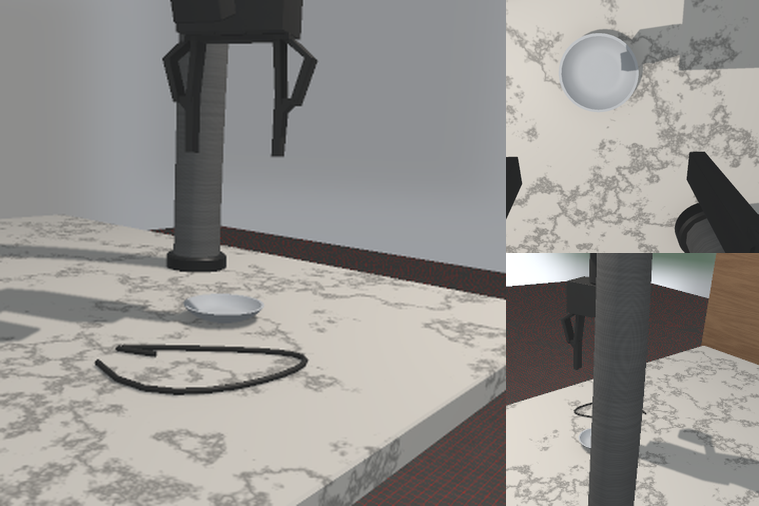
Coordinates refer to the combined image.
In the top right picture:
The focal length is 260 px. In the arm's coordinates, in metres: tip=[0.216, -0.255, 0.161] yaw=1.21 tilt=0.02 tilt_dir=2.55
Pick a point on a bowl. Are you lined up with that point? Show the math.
Bowl: at (598, 72)
Where the gripper would land: (600, 87)
Offset right in the image ≈ -0.002 m
Offset up in the image ≈ 0.017 m
Image right, in the arm's axes = (cos(yaw), sin(yaw)) = (cos(1.21), sin(1.21)) = (0.353, 0.936)
Image up, in the arm's axes = (-sin(yaw), cos(yaw)) = (-0.936, 0.353)
Move = offset right × image right + offset up × image up = -0.002 × (0.353, 0.936) + 0.017 × (-0.936, 0.353) = (-0.017, 0.004) m
Target = tip + move = (0.216, -0.255) + (-0.017, 0.004) = (0.199, -0.251) m
Distance to move = √((-0.017)² + 0.004²) = 0.017 m
Lined up (within 0.02 m)? 0.017 < 0.02, so yes
